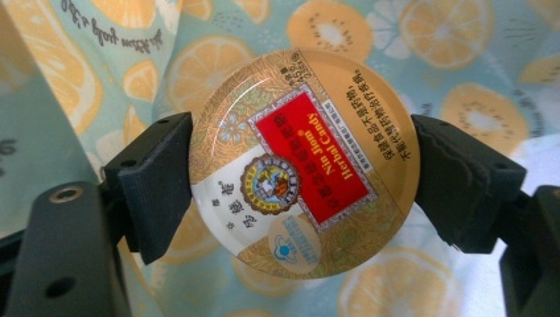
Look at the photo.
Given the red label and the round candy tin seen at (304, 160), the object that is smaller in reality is the red label.
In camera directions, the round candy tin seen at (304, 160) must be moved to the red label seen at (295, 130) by 3mm to the left, 8mm up and 0mm back.
